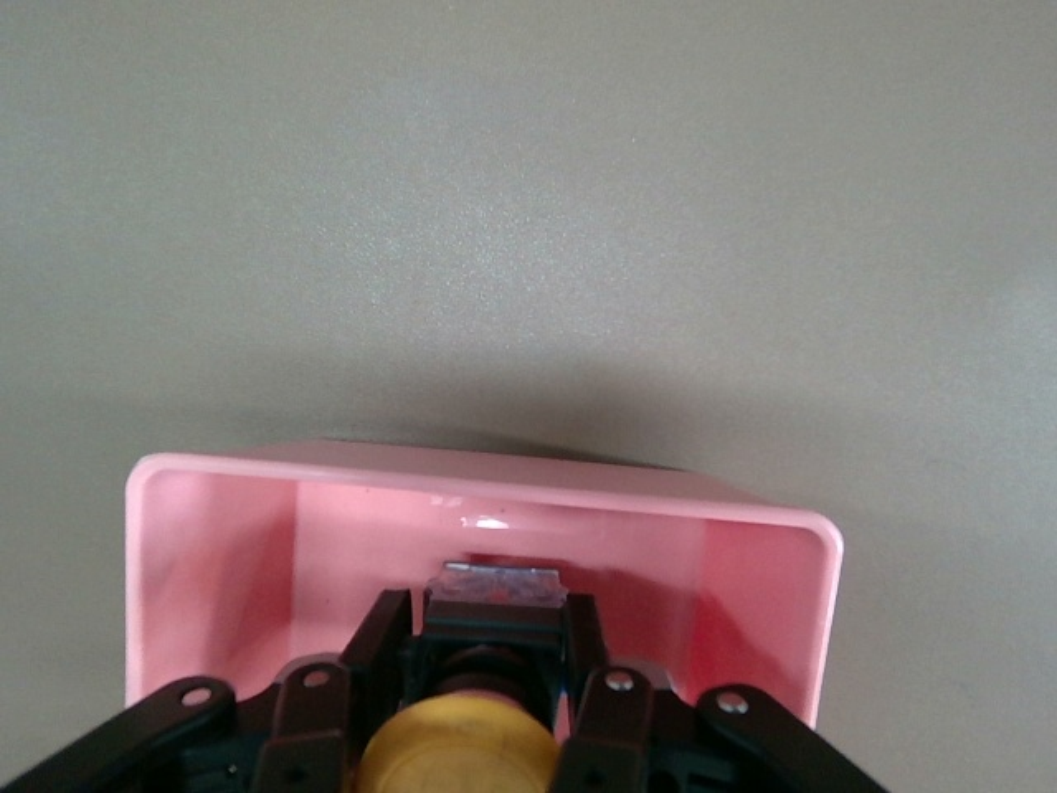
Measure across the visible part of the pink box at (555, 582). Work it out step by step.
Real span ~ 14.6 cm
Edge pixels: (128, 569), (835, 591)
Span in pixels = sqrt((835 - 128)**2 + (591 - 569)**2) = 707 px
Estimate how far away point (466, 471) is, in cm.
15.2
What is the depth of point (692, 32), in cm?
18.6
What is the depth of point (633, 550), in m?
0.200
